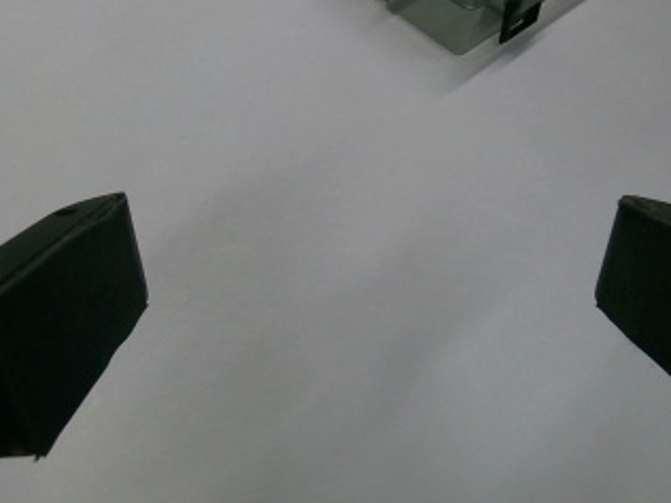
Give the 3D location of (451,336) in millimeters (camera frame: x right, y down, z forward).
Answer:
(47, 34, 185)

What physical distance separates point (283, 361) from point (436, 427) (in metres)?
0.06

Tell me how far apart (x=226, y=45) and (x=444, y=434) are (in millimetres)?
237

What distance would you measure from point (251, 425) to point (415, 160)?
14.1 centimetres

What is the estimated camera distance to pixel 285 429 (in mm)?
172

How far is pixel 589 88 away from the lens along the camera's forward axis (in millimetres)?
241

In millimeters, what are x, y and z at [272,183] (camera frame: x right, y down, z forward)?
(-30, -33, 223)

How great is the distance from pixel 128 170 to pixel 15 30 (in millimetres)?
142

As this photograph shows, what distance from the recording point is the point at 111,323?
8.0 cm

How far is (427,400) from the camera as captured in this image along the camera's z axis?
6.88 inches

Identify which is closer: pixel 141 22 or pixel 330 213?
pixel 330 213

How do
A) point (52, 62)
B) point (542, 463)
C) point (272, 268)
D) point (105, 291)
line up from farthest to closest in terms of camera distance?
point (52, 62)
point (272, 268)
point (542, 463)
point (105, 291)

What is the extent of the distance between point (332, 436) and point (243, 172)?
0.422ft

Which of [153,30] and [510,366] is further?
[153,30]

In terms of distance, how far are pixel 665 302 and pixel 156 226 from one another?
0.649 feet

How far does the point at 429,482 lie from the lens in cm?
16.2

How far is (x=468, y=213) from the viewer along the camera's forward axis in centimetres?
21.1

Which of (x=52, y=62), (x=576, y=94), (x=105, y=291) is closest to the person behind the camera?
(x=105, y=291)

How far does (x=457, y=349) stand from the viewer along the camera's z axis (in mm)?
183

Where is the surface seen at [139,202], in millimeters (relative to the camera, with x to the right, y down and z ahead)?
(-94, -23, 221)

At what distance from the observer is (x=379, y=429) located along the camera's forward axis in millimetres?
171

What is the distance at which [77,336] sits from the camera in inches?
2.81

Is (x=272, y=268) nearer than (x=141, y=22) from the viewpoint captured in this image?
Yes
